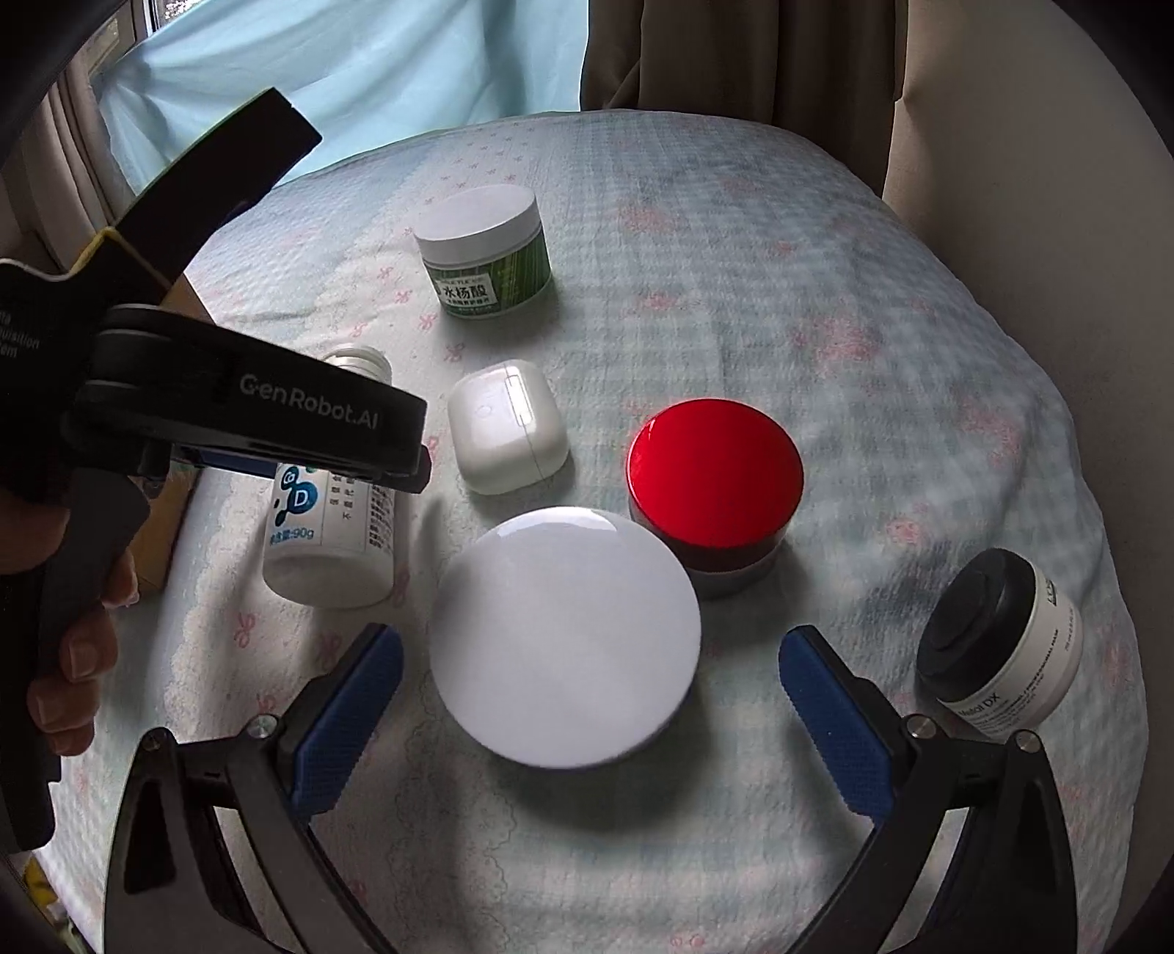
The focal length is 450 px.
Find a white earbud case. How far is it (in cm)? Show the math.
Position in the image: (507, 434)
Edges: (453, 445), (559, 410)
Size in the image = √((559 - 453)² + (445 - 410)²) = 112 px
Real size ≈ 4.2 cm
Depth = focal length × real size / size in the image = 450 × 4.2 / 112 = 16.9 cm
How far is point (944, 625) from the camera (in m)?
0.11
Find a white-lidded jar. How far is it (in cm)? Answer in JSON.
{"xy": [565, 635], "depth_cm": 10.1}
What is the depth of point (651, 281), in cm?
22.2
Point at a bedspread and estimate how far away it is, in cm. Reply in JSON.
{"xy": [807, 257], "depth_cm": 22.7}
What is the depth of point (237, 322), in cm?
26.0
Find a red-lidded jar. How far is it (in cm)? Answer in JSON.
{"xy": [712, 483], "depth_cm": 11.8}
